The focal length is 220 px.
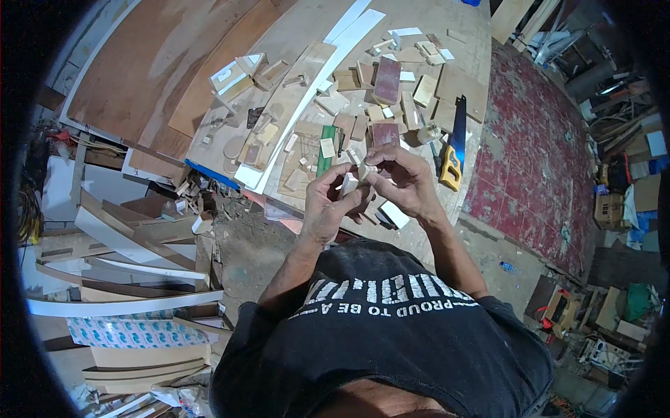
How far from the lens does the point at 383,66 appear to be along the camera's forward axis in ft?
2.264

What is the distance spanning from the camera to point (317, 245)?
330mm

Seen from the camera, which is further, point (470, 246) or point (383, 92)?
point (470, 246)

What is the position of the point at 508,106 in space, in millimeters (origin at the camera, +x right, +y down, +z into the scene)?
(1463, -998, 1342)

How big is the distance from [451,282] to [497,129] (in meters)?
1.678

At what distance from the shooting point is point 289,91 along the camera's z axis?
67.2 cm

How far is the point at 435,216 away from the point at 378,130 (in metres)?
0.494

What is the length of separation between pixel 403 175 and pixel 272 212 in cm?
60.0

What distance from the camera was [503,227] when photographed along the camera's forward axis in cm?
140.4

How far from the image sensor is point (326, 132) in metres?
0.723

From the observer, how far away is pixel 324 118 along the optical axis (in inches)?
28.64

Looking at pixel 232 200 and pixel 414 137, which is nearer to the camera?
pixel 414 137

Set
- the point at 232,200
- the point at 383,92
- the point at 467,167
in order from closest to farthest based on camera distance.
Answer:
the point at 383,92, the point at 467,167, the point at 232,200

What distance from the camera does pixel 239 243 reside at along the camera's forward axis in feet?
4.731

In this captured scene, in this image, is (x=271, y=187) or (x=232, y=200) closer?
(x=271, y=187)

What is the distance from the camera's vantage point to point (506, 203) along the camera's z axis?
138.8 cm

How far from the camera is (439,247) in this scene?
338mm

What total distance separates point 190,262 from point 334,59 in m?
1.718

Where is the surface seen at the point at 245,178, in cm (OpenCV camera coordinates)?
(-35.9, -13.5, 69.3)

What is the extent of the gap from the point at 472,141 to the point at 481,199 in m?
0.807

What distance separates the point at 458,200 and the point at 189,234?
5.778 ft

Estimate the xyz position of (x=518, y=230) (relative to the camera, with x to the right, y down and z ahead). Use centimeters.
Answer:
(148.1, 12.5, 141.7)

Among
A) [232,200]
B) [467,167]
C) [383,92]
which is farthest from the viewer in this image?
[232,200]
